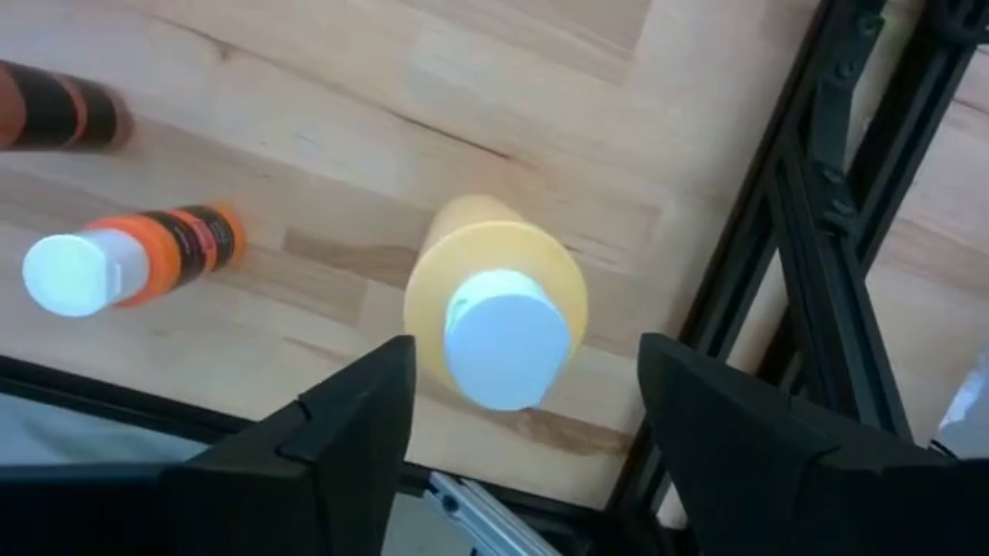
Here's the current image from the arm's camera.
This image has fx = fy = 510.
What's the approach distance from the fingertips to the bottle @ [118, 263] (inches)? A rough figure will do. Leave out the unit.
2
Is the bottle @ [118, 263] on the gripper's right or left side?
left
